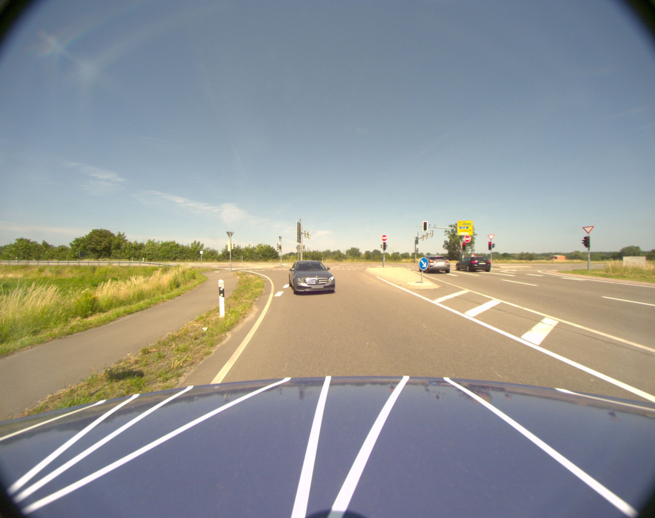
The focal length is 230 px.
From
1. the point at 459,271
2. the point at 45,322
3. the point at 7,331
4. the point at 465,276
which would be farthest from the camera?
the point at 459,271

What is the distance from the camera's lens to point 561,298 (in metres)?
8.18

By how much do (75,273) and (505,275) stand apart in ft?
176

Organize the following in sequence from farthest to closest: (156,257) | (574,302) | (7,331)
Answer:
(156,257) > (574,302) > (7,331)

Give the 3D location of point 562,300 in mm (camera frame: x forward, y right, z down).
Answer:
(7885, 7996, 1328)

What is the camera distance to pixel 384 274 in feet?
60.5

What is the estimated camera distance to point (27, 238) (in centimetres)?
6715

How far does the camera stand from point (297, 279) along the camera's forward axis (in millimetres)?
9793

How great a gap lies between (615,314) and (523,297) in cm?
255

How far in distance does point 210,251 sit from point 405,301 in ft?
209

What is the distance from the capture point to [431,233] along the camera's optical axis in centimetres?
4416

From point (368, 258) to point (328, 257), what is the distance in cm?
998

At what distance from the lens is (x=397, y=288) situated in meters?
11.8

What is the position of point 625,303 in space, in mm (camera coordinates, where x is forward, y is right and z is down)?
(7200, 9284, 1320)

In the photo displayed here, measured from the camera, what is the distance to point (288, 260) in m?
58.6

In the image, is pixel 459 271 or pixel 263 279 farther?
pixel 459 271

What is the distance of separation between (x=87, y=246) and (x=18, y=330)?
277 ft

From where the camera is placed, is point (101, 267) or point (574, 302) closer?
point (574, 302)

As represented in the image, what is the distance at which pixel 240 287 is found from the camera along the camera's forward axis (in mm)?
14903

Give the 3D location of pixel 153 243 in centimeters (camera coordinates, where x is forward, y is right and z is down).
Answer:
(6325, -4819, -505)

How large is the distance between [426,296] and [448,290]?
7.06ft

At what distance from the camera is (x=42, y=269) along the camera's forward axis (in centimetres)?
3564

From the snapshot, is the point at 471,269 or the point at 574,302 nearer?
the point at 574,302
